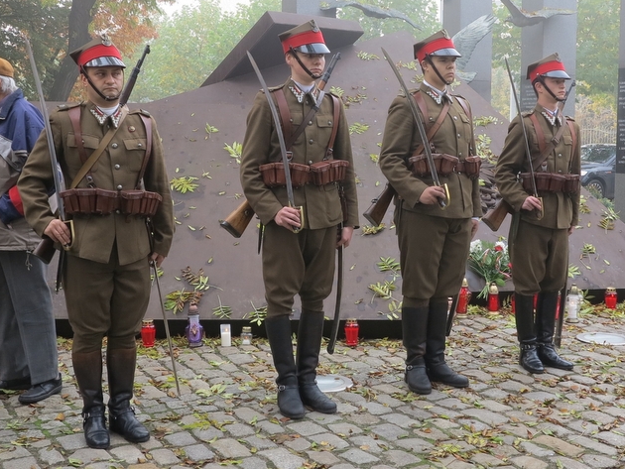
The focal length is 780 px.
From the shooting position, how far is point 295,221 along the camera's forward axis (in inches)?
164

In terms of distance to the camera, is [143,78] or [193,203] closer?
[193,203]

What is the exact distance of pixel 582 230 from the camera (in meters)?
7.64

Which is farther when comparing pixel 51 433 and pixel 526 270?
pixel 526 270

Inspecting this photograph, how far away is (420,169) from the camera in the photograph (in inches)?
187

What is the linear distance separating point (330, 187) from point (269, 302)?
0.74 metres

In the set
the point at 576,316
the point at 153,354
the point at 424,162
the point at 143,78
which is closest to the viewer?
the point at 424,162

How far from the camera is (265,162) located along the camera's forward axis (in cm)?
436

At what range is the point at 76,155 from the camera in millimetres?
3852

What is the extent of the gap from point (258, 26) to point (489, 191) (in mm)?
3033

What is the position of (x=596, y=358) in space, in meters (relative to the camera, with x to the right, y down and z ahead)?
(2.01, 0.88, 5.54)

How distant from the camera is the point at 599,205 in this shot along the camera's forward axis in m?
8.18

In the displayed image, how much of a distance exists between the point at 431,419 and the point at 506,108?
5176cm

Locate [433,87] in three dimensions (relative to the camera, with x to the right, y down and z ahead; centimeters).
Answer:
(75, -92, 484)

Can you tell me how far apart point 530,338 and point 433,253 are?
109cm

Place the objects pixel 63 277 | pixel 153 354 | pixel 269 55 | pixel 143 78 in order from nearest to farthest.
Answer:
1. pixel 63 277
2. pixel 153 354
3. pixel 269 55
4. pixel 143 78

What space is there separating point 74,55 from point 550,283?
11.2 feet

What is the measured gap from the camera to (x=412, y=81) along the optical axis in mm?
8831

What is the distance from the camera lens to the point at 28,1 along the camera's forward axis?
21560 millimetres

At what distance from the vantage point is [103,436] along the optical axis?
3873mm

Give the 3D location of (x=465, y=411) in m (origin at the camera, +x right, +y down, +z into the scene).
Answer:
(0.87, 1.00, 4.43)

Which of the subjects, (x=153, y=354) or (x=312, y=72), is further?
(x=153, y=354)

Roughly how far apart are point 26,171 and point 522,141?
3.18 m
